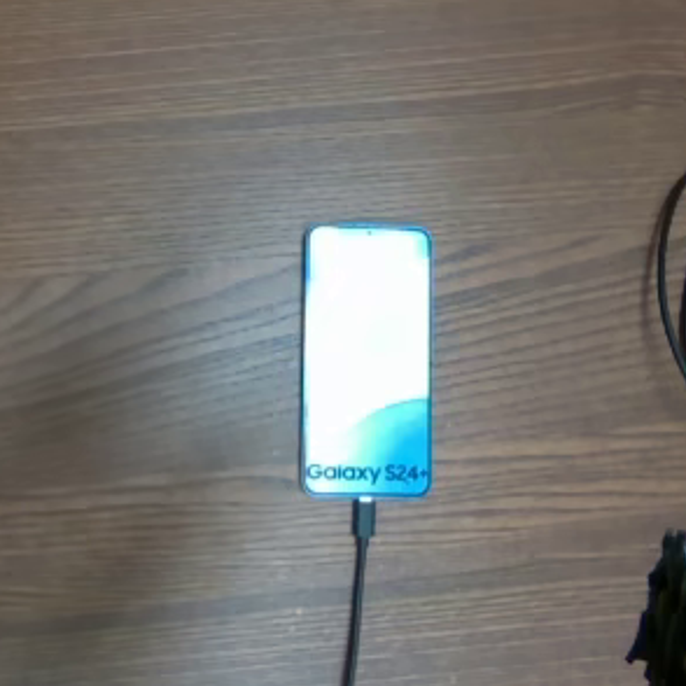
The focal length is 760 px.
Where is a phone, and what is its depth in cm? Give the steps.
Pixel: (367, 262)
Edges: (366, 225), (366, 495)
Size in pixels = 495 − 225 = 270 px
Physical size ≈ 15.8 cm
Depth = focal length × physical size / size in pixels = 760 × 15.8 / 270 = 44.5 cm
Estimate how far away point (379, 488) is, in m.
0.436
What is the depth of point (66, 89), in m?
0.457
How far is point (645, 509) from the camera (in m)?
0.455
